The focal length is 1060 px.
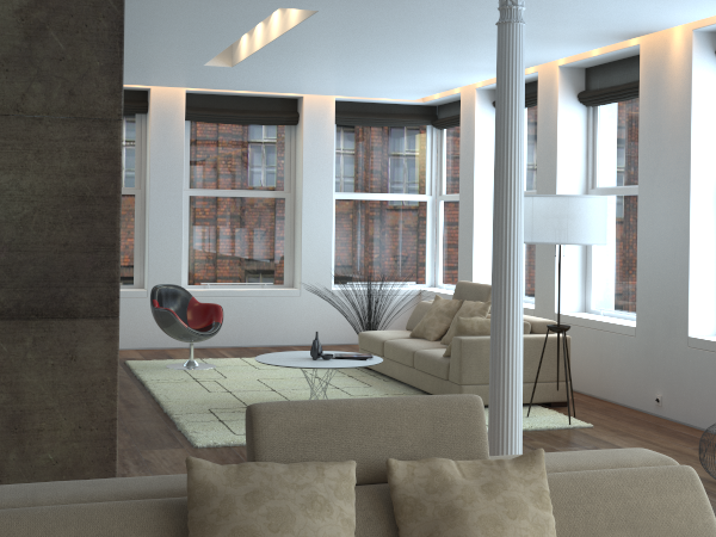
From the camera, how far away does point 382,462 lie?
10.9 ft

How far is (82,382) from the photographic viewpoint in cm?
535

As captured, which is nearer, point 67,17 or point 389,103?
point 67,17

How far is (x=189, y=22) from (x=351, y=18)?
125cm

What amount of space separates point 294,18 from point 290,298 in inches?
204

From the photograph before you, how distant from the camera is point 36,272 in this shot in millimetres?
5246

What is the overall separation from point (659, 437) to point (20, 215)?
15.6 ft

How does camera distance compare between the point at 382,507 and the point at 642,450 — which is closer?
the point at 382,507

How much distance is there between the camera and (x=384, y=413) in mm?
3368

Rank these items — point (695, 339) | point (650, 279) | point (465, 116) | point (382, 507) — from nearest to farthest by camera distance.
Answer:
point (382, 507) < point (695, 339) < point (650, 279) < point (465, 116)

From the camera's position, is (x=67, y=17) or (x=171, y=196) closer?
(x=67, y=17)

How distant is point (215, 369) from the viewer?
34.5 ft

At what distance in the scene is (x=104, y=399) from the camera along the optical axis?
5.38m

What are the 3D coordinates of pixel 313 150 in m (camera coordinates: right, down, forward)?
(-0.54, -1.42, 12.69)

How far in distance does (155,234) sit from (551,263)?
4666 mm

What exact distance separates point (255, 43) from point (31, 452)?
5.00 metres

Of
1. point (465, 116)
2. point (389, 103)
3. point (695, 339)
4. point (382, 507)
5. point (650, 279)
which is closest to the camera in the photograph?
point (382, 507)

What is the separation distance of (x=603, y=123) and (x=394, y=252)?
4.16 m

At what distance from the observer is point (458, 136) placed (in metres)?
13.0

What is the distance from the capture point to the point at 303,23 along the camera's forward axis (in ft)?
25.9

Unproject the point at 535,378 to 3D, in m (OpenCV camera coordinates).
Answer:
(1.44, 0.90, 8.70)

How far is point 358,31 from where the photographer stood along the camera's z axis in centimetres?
822

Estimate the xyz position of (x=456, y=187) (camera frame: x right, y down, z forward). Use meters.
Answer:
(1.22, -1.00, 13.08)
